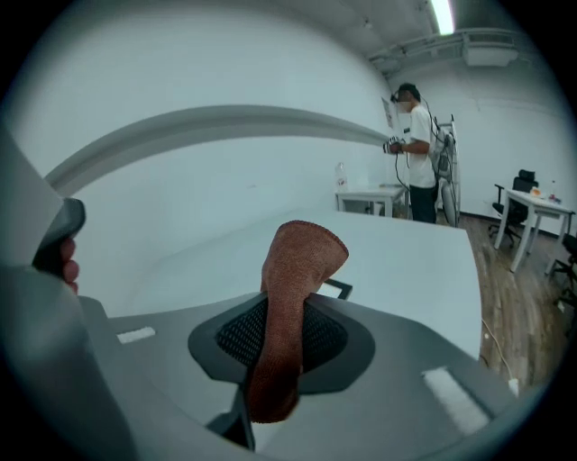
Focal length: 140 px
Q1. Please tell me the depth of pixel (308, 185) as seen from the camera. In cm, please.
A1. 113.2

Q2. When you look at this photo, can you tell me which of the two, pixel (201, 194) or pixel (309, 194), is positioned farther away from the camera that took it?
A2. pixel (309, 194)

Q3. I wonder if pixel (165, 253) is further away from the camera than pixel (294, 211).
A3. No.

